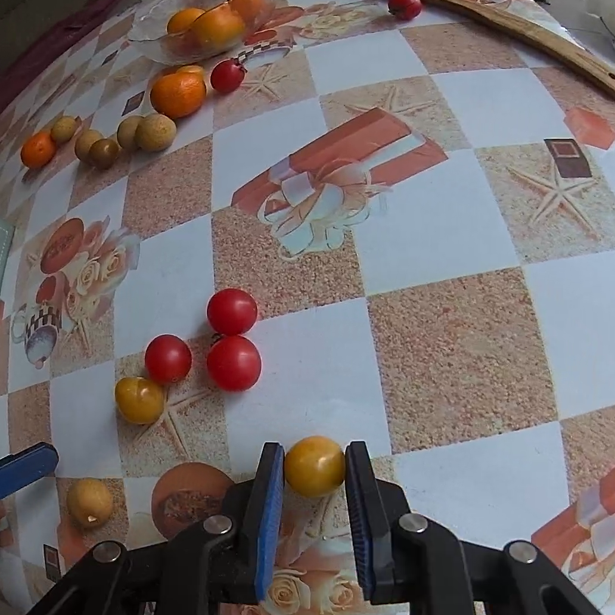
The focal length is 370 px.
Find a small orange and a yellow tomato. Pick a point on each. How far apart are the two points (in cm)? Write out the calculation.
Small orange: pixel (39, 150), depth ~ 22.2 cm
Yellow tomato: pixel (315, 466), depth ~ 11.6 cm
Offset in the image plane ~ 33.8 cm
Depth offset = 22.2 - 11.6 = 10.6 cm
Straight-line distance = sqrt(offset in the image plane**2 + depth offset**2) = sqrt(33.8**2 + 10.6**2) = 35.4 cm
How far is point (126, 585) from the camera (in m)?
0.060
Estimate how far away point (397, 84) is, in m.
0.154
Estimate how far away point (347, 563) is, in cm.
12.4
